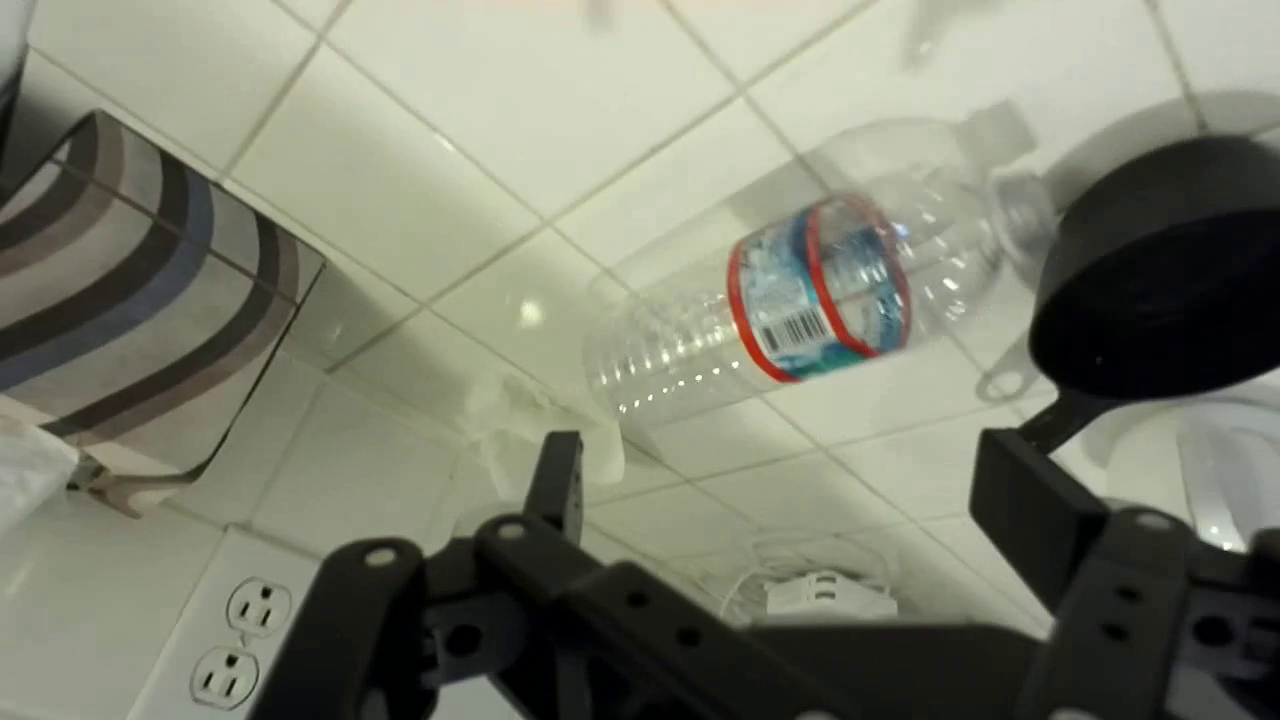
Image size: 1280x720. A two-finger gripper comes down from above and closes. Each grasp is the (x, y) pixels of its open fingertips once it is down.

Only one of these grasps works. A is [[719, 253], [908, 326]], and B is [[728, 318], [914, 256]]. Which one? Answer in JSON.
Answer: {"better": "B", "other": "slips"}

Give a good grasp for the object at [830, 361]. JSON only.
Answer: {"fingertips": [[723, 313], [923, 264]]}

